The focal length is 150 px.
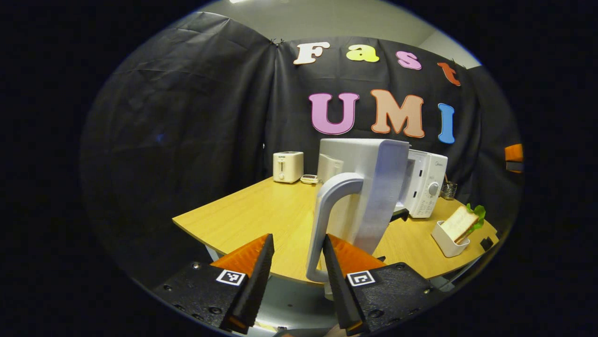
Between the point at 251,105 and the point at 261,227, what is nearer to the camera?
the point at 261,227

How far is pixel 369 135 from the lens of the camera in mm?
751

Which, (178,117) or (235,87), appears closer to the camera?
(178,117)

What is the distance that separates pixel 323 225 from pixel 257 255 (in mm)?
62

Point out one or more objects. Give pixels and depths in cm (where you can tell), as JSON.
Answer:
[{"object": "sandwich", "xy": [461, 224]}, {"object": "small timer", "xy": [309, 178], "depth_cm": 78.6}, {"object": "white toaster", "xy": [288, 167], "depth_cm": 73.2}]

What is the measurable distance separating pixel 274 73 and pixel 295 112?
17.38 inches

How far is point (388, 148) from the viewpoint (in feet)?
0.31

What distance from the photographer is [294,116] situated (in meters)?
0.92

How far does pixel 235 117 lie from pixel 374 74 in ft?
2.85

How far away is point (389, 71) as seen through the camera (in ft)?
2.03

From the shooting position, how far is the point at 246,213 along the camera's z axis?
1.318 feet

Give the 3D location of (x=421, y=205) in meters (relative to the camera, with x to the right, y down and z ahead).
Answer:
(0.380, 0.129, 0.337)

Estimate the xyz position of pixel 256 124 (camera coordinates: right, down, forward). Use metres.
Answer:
(-0.264, -0.314, 0.878)

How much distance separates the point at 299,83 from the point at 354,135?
0.54m

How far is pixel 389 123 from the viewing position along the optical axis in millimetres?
692

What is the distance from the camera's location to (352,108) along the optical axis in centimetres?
76.2

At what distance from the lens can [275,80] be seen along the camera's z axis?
3.051 ft
